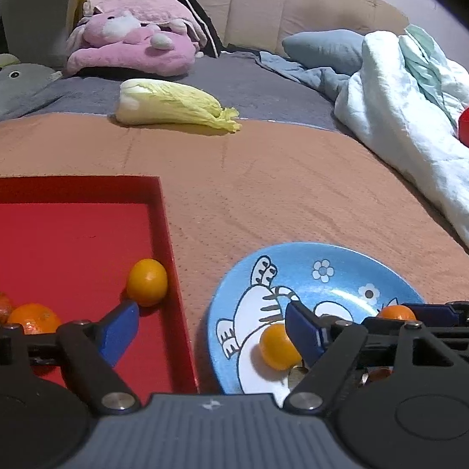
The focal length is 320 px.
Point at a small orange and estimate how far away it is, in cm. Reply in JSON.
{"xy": [148, 279], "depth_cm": 22.4}
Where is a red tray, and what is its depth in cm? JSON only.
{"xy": [58, 242], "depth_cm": 27.2}
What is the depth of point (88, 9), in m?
0.936
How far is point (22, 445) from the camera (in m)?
0.040
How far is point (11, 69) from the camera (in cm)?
102.4
